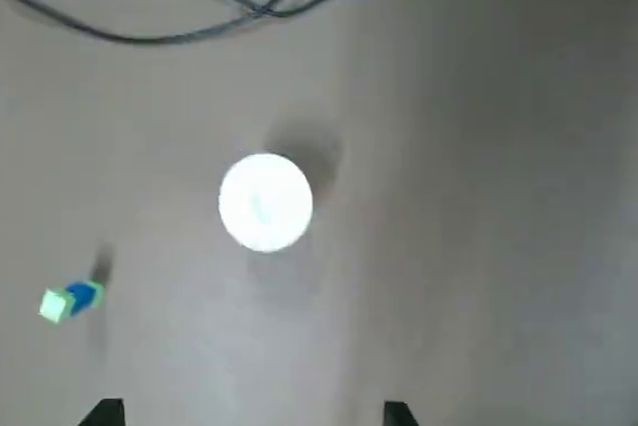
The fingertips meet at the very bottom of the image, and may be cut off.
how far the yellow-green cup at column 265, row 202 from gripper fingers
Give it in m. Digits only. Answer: 0.204
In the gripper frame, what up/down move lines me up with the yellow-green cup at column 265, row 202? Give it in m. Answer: up 0.075
